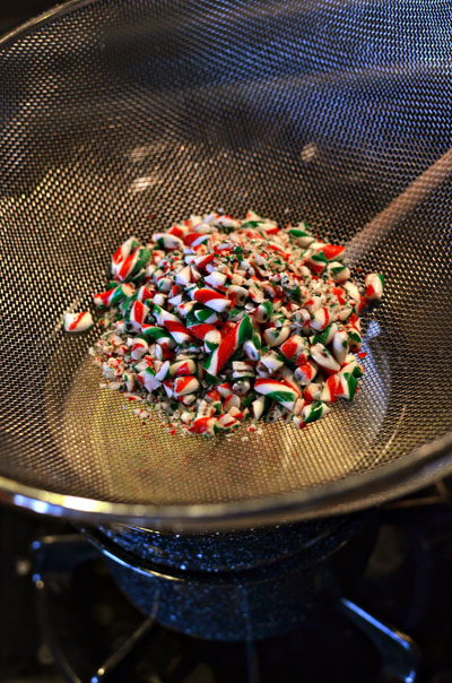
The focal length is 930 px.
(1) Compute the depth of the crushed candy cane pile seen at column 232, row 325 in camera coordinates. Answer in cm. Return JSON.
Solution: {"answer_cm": 33.7}
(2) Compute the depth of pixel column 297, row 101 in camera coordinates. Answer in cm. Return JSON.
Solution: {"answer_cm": 38.8}
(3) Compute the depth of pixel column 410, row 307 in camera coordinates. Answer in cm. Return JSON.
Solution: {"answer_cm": 35.9}
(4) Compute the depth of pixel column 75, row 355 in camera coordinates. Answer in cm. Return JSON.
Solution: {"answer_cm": 36.3}
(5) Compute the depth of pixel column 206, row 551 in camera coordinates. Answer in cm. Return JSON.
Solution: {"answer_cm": 32.1}
